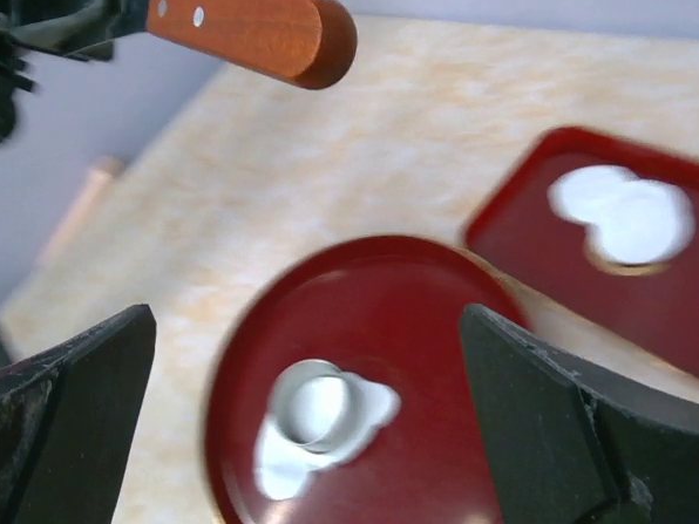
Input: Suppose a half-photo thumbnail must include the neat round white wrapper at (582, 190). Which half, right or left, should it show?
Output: Right.
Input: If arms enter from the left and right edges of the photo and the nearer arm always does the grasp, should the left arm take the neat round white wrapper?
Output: No.
